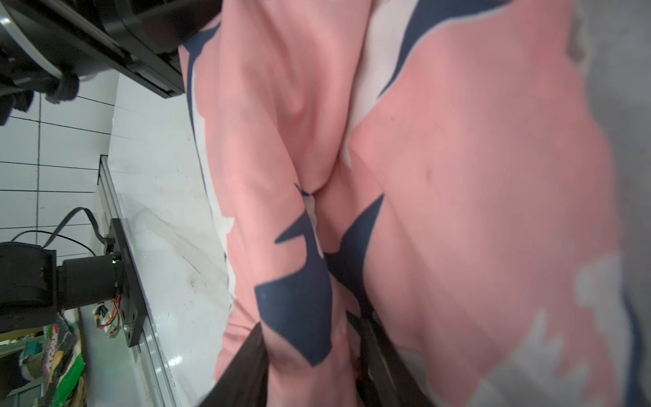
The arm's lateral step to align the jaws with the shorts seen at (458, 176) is 3.7 cm right.
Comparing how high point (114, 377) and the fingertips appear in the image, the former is lower.
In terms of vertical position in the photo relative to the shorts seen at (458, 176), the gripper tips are further down.
